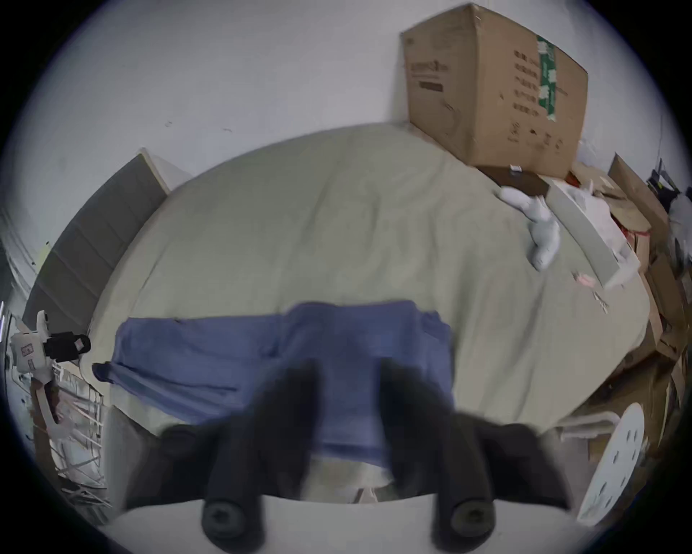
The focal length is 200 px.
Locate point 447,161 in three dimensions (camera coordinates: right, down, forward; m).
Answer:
(0.288, -0.329, 0.477)

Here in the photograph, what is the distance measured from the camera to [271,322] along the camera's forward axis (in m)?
0.259

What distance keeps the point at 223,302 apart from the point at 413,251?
0.322 metres

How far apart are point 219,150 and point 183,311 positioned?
3.304 feet

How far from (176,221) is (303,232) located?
23.45 inches

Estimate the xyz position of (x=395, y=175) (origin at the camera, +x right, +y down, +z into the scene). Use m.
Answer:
(0.120, -0.249, 0.451)

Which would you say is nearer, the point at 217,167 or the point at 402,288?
the point at 402,288

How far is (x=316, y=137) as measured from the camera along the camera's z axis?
77.5cm

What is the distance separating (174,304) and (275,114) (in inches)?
37.77

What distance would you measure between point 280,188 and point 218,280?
0.303 m

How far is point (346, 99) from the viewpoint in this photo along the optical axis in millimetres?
733

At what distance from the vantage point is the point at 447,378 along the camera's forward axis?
0.605 ft

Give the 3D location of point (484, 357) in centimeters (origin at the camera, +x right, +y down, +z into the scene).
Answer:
(16.5, 9.6, 19.5)

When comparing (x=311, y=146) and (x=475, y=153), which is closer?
(x=475, y=153)

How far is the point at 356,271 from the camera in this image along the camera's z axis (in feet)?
0.983

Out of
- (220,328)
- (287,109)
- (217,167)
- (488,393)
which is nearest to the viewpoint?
(488,393)

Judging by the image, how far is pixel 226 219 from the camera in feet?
1.531

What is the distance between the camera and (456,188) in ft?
1.290

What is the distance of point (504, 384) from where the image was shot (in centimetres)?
17.0

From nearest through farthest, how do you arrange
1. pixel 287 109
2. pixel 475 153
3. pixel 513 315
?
pixel 513 315 < pixel 475 153 < pixel 287 109

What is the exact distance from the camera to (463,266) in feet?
0.904

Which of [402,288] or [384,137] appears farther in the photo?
[384,137]

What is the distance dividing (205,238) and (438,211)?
0.539 meters
